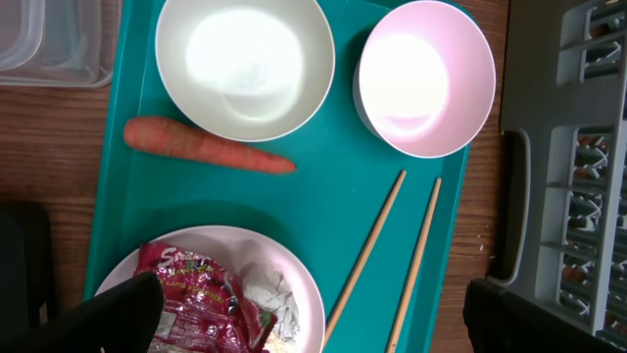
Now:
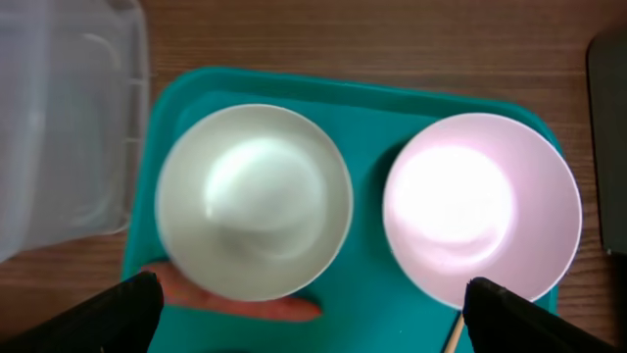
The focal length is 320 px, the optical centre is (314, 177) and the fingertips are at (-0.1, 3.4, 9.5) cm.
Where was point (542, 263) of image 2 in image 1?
[464, 128]
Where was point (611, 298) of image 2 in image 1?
[499, 166]
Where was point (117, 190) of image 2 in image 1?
[92, 44]
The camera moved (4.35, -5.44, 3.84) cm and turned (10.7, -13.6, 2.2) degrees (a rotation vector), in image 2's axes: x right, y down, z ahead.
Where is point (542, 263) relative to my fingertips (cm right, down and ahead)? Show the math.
Match in image 1: (464, 128)
Lens distortion: small
Corrected for the turn = (464, 128) rotated by (-10.7, 13.6, -2.2) degrees = (566, 177)
Shift in y = 177 - 263 = -86 px
Pixels from centre = 177 - 177 = 0 px
Depth = (focal length × move down - pixels from centre × move ahead) / shift = (320 × (-5.44) - 0 × 3.84) / (-86) = (-1740.8 - 0) / (-86) = -1740.8 / (-86) = 20.2 cm
Right of the camera ≈ 14.6 cm
Down from the camera ≈ 5.5 cm
Offset = (right, down, depth) - fingertips = (14.6, 5.5, 20.2) - (-0.1, 3.4, 9.5) = (14.7, 2.1, 10.7) cm
Would the fingertips close on that exact spot? no
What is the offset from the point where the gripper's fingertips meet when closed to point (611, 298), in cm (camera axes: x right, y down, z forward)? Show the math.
Match in image 1: (499, 166)
Lens distortion: small
Corrected for the turn = (499, 166) rotated by (-10.7, 13.6, -2.2) degrees = (622, 220)
Shift in y = 220 - 298 = -78 px
Pixels from centre = 220 - 177 = 43 px
Depth = (focal length × move down - pixels from centre × move ahead) / shift = (320 × (-5.44) - 43 × 3.84) / (-78) = (-1740.8 - 165.12) / (-78) = -1905.92 / (-78) = 24.4 cm
Right of the camera ≈ 23.0 cm
Down from the camera ≈ 9.4 cm
Offset = (right, down, depth) - fingertips = (23.0, 9.4, 24.4) - (-0.1, 3.4, 9.5) = (23.1, 6.0, 14.9) cm
Would the fingertips close on that exact spot? no
